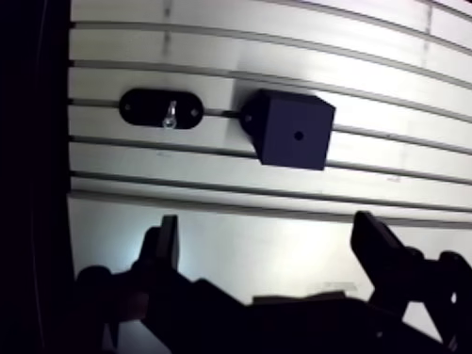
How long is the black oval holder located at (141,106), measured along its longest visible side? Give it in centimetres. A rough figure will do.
The overall length of the black oval holder located at (141,106) works out to 11 cm.

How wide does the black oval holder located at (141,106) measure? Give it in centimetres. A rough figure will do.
The real width of the black oval holder located at (141,106) is roughly 5 cm.

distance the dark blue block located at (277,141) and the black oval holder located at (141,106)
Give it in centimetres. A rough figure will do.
The segment joining the dark blue block located at (277,141) and the black oval holder located at (141,106) has a length of 17 cm.

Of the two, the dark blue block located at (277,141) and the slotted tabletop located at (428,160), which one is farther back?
When the dark blue block located at (277,141) and the slotted tabletop located at (428,160) are compared by camera distance, the farther is the slotted tabletop.

